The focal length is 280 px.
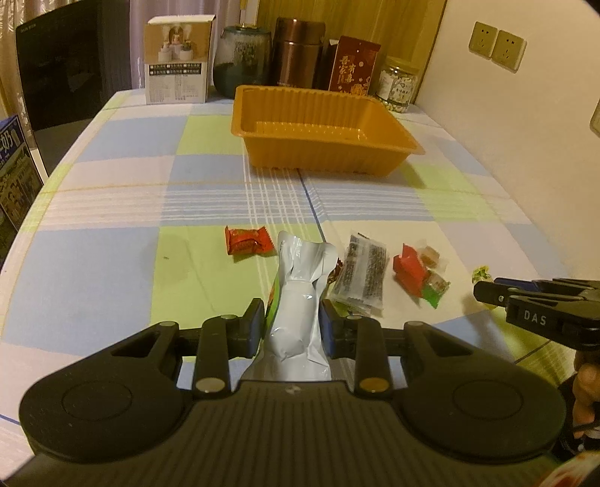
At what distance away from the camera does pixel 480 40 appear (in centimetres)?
43.9

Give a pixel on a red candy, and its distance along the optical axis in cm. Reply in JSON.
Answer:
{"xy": [248, 242], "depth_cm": 26.6}

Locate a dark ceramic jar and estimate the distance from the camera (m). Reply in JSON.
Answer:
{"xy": [242, 60], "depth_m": 0.487}

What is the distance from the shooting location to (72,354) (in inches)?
6.48

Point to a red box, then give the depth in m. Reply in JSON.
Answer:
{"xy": [354, 69], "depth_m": 0.563}

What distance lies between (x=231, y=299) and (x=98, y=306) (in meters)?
0.126

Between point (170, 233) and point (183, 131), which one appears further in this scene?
point (183, 131)

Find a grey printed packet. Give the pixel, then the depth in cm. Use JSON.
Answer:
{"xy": [362, 274], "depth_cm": 24.9}

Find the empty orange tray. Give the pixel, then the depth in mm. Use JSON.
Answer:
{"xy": [407, 141], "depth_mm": 390}

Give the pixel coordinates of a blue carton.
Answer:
(15,176)

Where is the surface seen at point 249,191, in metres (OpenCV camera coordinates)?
(-0.054, -0.058, 0.344)

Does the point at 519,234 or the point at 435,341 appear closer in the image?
the point at 435,341

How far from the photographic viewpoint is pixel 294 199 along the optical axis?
13.63 inches

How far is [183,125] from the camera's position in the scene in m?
0.441

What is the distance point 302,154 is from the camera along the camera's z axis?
36.0cm

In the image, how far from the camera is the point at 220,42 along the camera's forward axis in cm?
46.7

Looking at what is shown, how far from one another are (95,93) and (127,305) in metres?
0.727

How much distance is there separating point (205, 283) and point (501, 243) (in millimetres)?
426

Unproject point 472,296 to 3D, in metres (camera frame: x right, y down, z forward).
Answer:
(0.211, 0.070, 0.275)

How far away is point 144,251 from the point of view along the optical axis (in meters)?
0.254

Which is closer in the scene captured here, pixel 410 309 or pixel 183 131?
pixel 410 309

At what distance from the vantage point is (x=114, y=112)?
457 millimetres

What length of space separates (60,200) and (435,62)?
3.051 feet
